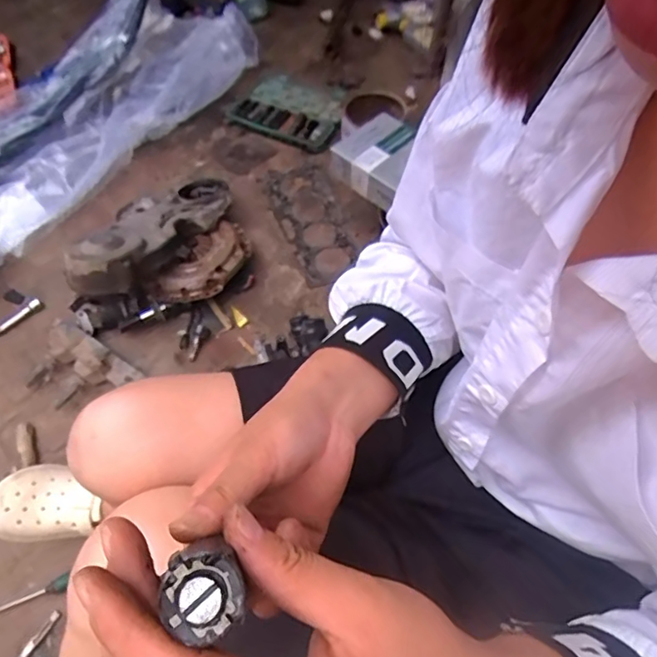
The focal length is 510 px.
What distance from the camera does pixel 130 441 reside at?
376mm

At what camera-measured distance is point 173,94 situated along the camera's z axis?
4.258 feet

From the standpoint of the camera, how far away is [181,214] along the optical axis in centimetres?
100.8

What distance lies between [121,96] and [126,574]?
4.675 ft

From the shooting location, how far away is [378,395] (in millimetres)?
344

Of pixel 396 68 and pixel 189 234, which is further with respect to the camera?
pixel 396 68

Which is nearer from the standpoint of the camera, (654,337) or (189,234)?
(654,337)

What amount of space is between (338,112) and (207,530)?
1.26 metres

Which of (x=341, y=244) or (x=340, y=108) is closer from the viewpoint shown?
(x=341, y=244)

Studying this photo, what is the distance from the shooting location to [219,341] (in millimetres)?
982

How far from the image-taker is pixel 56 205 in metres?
1.13

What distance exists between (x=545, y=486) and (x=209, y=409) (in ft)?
0.82

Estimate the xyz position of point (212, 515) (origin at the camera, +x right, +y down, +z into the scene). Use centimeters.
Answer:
(-4.9, 7.9, 21.7)

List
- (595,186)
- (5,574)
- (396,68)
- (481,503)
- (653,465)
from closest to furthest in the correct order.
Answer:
(595,186), (653,465), (481,503), (5,574), (396,68)

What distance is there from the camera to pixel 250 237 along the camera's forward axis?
3.620 feet

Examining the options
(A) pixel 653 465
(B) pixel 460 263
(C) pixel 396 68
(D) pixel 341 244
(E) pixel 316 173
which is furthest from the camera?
(C) pixel 396 68

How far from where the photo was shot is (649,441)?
221 millimetres

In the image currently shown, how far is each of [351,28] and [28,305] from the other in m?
1.20

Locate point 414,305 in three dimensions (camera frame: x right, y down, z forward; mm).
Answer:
(63, -17, 378)

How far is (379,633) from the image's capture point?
0.566ft

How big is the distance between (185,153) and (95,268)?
1.771 feet

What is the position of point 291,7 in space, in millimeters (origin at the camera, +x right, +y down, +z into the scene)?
(-114, -985, 1575)

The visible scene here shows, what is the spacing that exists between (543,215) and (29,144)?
1.33 metres
